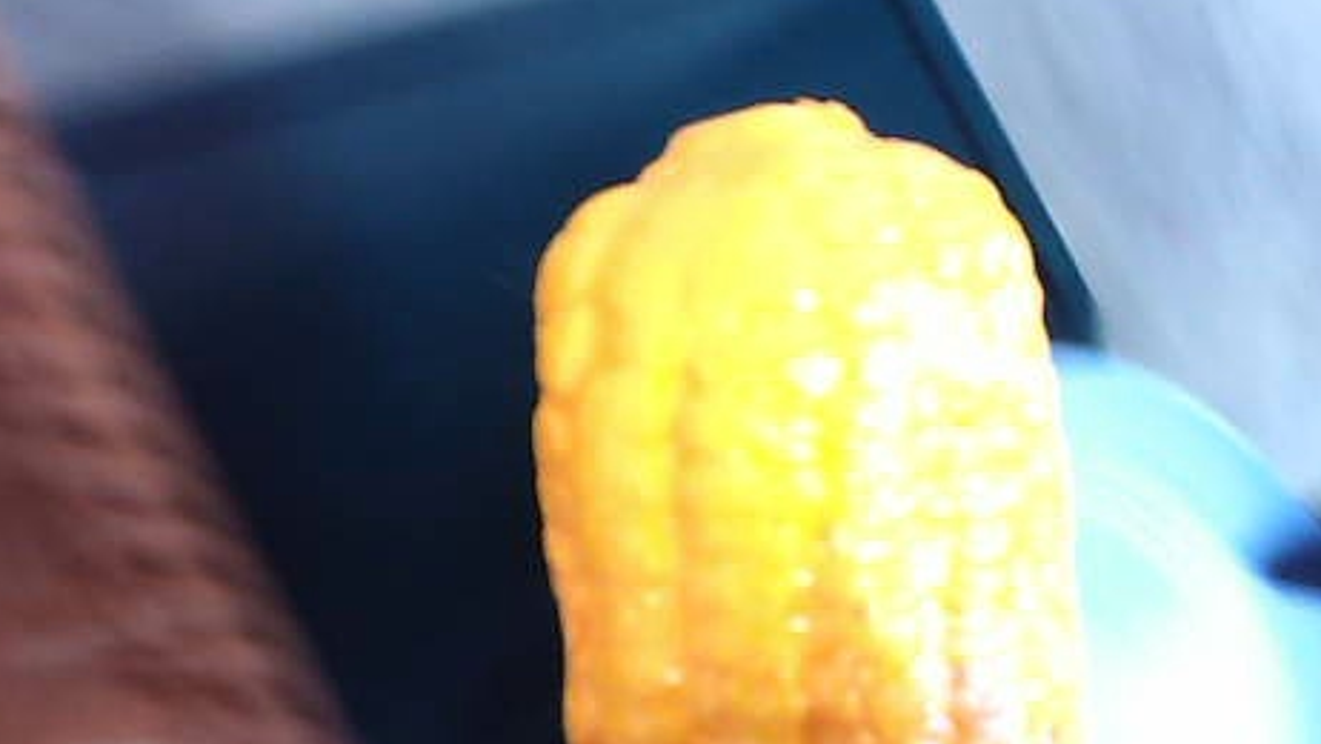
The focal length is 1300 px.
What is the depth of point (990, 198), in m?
0.11
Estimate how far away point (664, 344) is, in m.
0.09
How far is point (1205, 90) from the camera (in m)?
0.49
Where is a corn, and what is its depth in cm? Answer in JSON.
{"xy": [819, 639], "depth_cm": 8.8}
